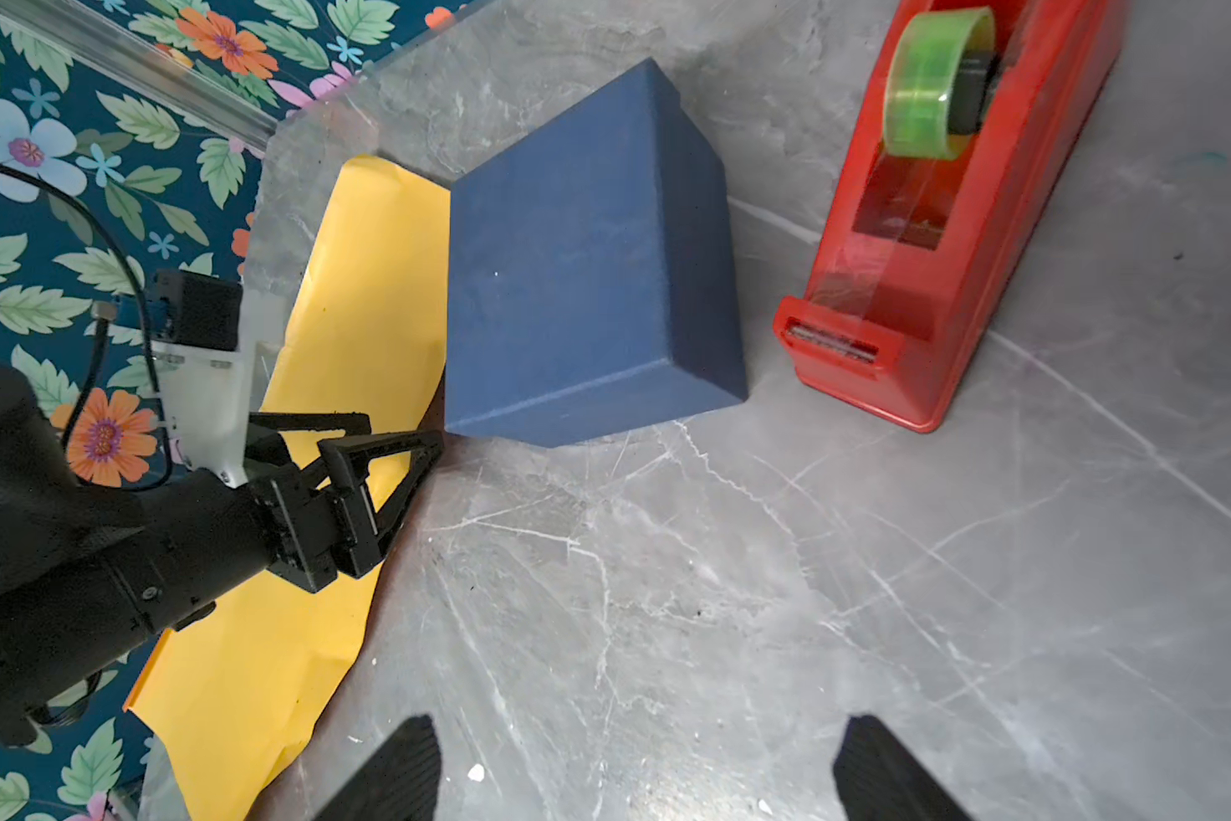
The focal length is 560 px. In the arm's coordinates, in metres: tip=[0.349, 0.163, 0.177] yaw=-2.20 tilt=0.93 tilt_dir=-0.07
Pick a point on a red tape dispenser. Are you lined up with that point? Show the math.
Red tape dispenser: at (941, 96)
Spot straight below the gripper: (866, 656)
Error right in the image ≈ 0.058 m
Error up in the image ≈ 0.156 m
Image right, in the arm's axes = (cos(yaw), sin(yaw)) = (cos(-2.20), sin(-2.20)) = (-0.589, -0.808)
Image up, in the arm's axes = (-sin(yaw), cos(yaw)) = (0.808, -0.589)
Move = error right * image right + error up * image up = 0.058 * (-0.589, -0.808) + 0.156 * (0.808, -0.589) = (0.092, -0.139) m
Target = tip + move = (0.349, 0.163) + (0.092, -0.139) = (0.441, 0.024) m
Distance to move = sqrt(0.092^2 + (-0.139)^2) = 0.167 m
Lined up (within 0.02 m)? 0.167 >= 0.02, so no
